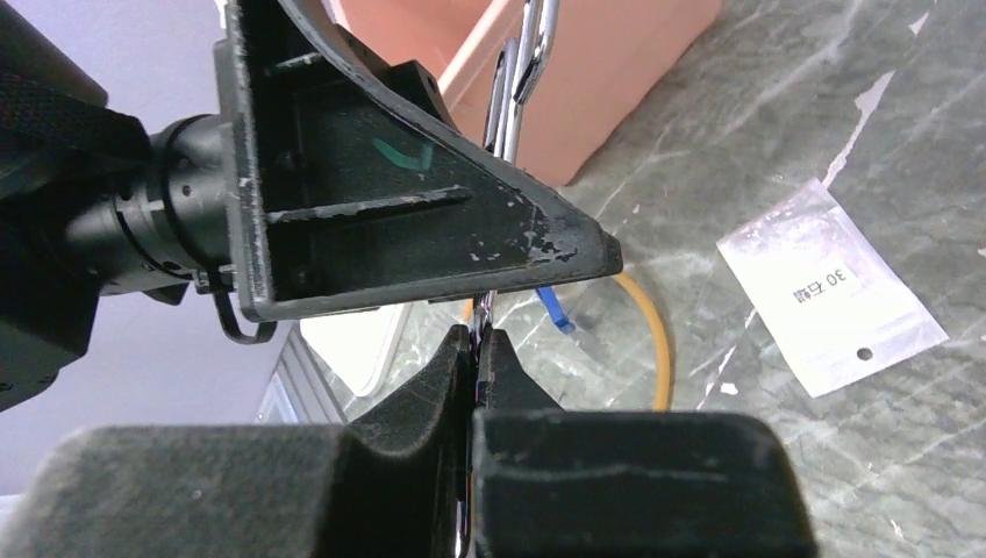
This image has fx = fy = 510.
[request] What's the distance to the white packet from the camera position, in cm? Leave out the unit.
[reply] 23.9
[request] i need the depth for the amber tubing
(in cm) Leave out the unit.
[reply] 29.5
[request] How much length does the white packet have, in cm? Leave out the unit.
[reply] 9.5
